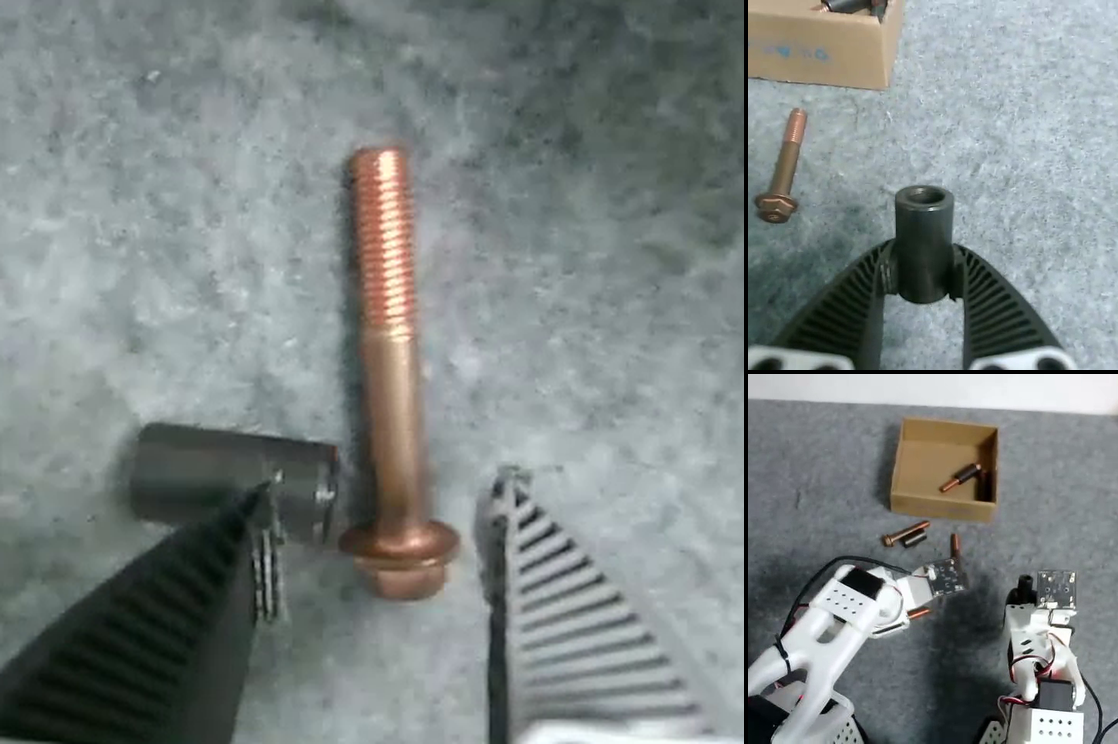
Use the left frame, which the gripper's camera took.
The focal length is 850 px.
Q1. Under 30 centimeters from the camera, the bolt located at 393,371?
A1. yes

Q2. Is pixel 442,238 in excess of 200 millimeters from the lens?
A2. no

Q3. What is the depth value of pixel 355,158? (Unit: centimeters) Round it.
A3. 14 centimeters

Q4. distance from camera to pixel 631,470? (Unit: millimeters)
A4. 148 millimeters

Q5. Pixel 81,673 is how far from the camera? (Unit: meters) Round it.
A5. 0.09 meters

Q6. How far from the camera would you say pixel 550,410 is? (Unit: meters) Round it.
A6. 0.15 meters

